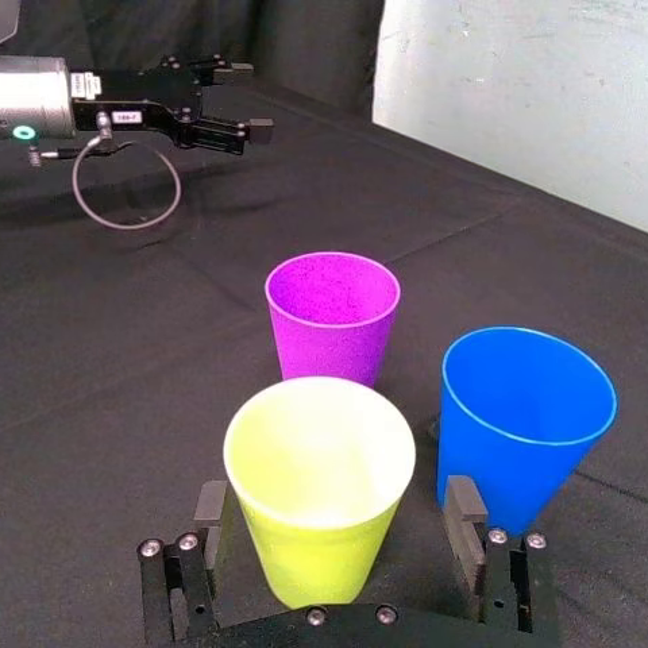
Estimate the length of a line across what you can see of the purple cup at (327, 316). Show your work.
Real span ≈ 5.5 cm
Edge pixels: (270, 311), (391, 322)
Span in the image = sqrt((391 - 270)^2 + (322 - 311)^2) = 121 px
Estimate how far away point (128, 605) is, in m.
0.22
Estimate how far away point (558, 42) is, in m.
0.72
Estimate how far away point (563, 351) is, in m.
0.22
